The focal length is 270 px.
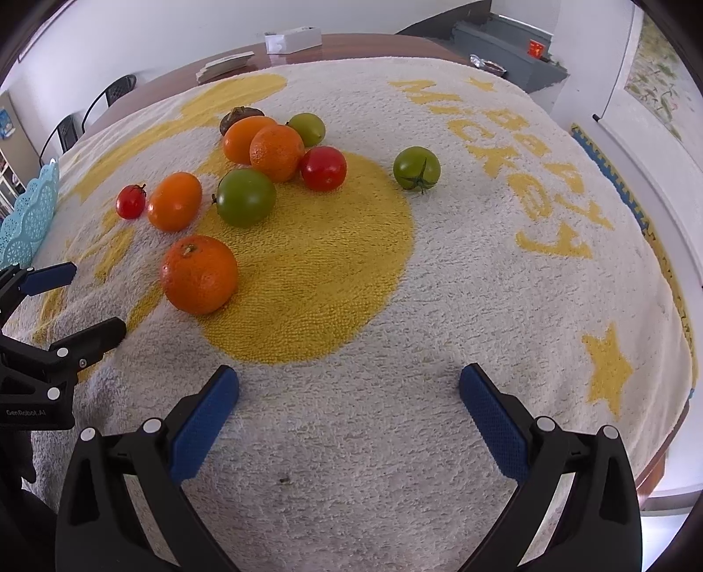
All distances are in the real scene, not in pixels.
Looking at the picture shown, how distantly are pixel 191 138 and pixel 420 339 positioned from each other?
277 millimetres

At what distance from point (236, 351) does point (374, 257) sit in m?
0.082

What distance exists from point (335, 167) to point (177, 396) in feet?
0.488

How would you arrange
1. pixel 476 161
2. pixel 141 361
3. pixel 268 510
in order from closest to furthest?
pixel 268 510 < pixel 141 361 < pixel 476 161

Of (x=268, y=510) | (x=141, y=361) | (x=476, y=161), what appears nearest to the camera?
(x=268, y=510)

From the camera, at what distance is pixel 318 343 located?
117 mm

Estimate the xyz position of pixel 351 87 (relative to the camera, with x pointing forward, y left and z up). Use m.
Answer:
(0.249, -0.003, 0.235)

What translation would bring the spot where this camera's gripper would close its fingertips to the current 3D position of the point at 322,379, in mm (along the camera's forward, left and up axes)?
(-19, 12, -1)

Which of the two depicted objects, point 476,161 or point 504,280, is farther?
point 476,161

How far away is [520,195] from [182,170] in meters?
0.272

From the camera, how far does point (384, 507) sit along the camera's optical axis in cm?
8.4

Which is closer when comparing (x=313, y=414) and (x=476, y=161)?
(x=313, y=414)

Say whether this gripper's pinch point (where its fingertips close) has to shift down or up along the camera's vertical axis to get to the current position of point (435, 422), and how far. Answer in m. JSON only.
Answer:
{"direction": "down", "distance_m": 0.019}

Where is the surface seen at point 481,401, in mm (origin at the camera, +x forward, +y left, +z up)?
(87, -50, -41)

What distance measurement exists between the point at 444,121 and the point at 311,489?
0.294 meters

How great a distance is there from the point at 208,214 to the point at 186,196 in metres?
0.022

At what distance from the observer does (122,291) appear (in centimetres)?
12.8

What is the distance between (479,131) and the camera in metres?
0.207

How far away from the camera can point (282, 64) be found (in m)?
0.330

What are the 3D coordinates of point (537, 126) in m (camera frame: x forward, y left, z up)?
(0.231, -0.236, 0.206)

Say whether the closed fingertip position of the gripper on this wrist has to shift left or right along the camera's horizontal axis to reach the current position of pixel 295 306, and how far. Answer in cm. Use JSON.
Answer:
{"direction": "left", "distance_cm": 2.6}

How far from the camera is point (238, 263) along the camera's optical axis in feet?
0.451

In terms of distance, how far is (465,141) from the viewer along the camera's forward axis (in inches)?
7.70

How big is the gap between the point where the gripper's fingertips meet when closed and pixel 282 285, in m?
0.052

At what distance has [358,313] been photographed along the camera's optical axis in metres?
0.124

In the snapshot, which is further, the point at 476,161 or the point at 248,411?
the point at 476,161

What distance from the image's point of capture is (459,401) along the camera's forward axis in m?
0.105
